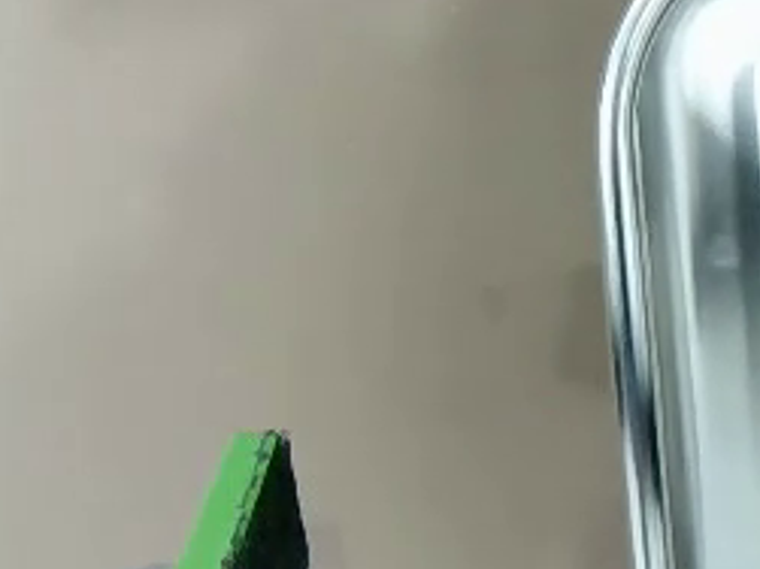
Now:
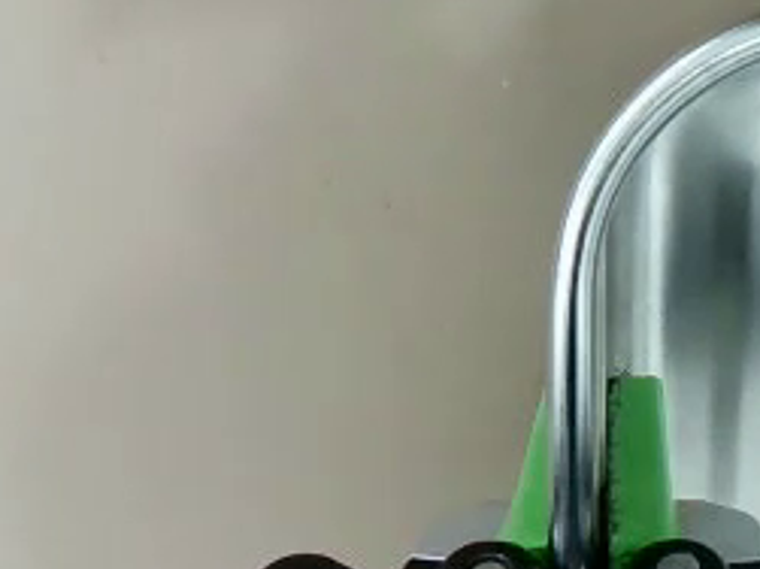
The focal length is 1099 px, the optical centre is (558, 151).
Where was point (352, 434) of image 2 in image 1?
[318, 352]
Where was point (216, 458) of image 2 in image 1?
[191, 381]
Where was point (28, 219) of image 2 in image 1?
[18, 158]
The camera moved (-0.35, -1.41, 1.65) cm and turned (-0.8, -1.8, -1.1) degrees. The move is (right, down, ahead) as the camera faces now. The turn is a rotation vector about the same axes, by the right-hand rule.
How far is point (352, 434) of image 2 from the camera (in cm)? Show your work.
Match in image 1: (318, 352)
Lens distortion: too large to triangulate
Estimated depth ≈ 17.4 cm
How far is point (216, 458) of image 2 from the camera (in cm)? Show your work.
Match in image 1: (191, 381)
Lens distortion: too large to triangulate
Estimated depth ≈ 17.6 cm
